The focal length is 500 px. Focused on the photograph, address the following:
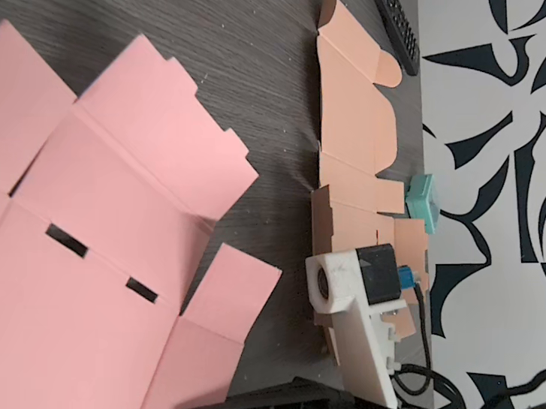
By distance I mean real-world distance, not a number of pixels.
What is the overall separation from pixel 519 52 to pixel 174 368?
2.398 feet

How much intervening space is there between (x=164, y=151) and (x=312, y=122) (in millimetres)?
214

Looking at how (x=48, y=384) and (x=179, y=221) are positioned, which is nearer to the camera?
(x=48, y=384)

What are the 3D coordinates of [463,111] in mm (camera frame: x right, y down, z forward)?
(311, -139, 804)

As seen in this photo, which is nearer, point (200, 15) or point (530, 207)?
point (200, 15)

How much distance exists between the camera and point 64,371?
0.695 ft

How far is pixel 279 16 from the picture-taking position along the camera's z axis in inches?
15.76

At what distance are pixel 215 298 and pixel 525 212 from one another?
63.4 centimetres

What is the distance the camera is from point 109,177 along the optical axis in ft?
0.778

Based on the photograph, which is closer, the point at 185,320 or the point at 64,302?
the point at 64,302

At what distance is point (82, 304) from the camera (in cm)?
22.1

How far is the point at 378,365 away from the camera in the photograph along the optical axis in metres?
0.261

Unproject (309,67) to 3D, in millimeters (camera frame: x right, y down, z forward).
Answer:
(33, -110, 440)

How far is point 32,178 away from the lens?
20.8cm

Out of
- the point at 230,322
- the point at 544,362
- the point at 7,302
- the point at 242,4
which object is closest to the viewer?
the point at 7,302

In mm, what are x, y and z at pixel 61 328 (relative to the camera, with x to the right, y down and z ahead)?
(-86, 48, 213)

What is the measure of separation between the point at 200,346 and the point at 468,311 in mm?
630

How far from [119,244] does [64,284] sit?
0.032m

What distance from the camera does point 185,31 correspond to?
30.2 cm

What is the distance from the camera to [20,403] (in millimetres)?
196

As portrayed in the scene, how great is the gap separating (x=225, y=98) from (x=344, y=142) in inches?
7.56

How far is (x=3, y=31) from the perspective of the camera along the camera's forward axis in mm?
194

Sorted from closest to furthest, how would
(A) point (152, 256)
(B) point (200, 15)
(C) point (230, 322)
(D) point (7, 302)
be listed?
(D) point (7, 302), (A) point (152, 256), (C) point (230, 322), (B) point (200, 15)
